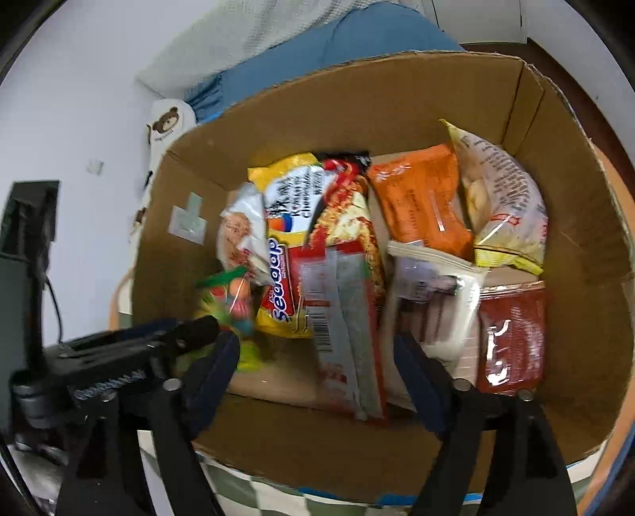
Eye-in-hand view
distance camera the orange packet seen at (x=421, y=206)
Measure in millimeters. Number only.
168
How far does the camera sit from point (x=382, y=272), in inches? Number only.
7.2
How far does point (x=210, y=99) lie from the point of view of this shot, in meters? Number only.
1.013
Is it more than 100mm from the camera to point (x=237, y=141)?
yes
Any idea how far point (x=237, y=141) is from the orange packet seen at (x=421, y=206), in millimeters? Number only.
172
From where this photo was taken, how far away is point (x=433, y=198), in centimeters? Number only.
16.4
